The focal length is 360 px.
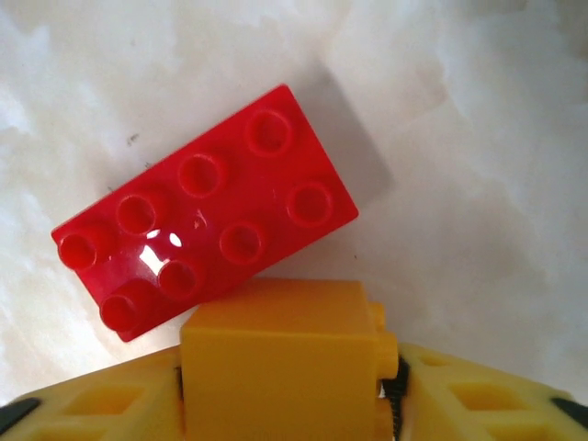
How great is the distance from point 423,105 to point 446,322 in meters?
0.057

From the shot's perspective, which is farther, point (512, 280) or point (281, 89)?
point (512, 280)

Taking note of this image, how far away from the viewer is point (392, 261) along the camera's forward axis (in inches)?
3.77

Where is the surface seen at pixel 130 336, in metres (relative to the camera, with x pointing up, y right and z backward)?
(-0.026, -0.039, -0.084)

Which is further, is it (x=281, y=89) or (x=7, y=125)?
(x=7, y=125)

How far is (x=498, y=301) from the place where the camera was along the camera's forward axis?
0.095 m

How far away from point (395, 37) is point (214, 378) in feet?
0.283

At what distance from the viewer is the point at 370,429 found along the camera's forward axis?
0.230ft

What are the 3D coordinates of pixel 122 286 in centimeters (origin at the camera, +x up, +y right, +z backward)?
(-1.4, -3.9, -8.2)

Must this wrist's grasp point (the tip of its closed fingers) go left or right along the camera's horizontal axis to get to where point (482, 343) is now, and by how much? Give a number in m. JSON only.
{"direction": "right", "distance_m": 0.051}

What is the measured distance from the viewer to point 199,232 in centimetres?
7.8

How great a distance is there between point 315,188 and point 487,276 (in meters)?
0.055

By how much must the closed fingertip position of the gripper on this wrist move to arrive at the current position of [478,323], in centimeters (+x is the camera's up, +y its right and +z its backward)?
(0.8, 4.9, -0.4)

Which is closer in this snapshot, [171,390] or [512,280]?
[171,390]

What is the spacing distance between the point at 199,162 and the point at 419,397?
0.065 meters

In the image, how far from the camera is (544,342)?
0.316 feet

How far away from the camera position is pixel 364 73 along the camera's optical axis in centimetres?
8.8

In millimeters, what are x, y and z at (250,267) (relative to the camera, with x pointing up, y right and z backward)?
(-9, -9, -78)

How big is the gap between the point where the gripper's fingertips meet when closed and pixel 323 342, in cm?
2.9

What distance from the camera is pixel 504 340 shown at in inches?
3.82

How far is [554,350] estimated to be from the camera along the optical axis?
96mm

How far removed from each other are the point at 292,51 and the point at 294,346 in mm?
68

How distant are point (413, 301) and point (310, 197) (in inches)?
1.78

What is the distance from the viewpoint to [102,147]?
96 millimetres
